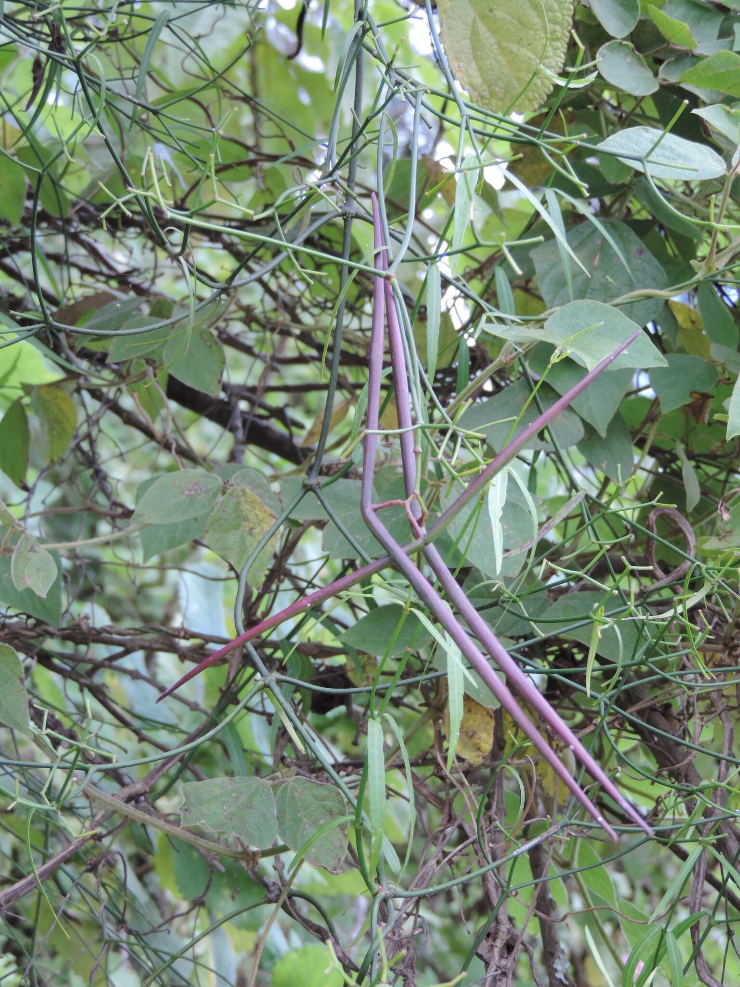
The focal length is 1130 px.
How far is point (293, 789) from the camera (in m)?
0.582
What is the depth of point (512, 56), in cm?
67.7
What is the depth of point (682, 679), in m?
0.683
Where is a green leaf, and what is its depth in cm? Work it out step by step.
Pixel: (375, 790)
Edge pixels: (371, 873), (375, 721)
Size in pixels = sqrt((375 - 371)^2 + (873 - 721)^2) = 152 px
Actual size: about 6.3 cm
Depth = focal length * actual size / size in pixels = 1130 * 6.3 / 152 = 46.8 cm
